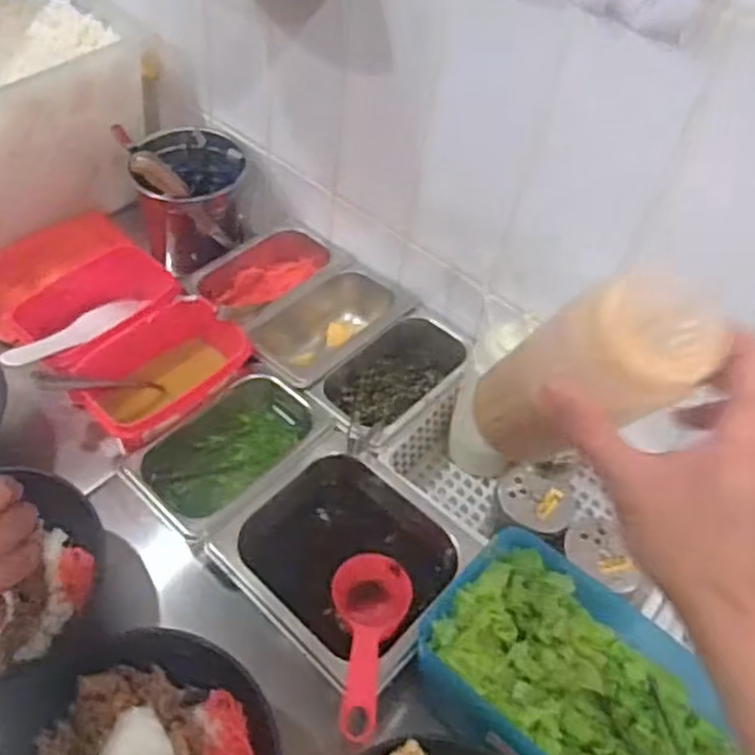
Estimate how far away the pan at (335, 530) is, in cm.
64.5
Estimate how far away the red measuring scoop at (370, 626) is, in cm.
57.9
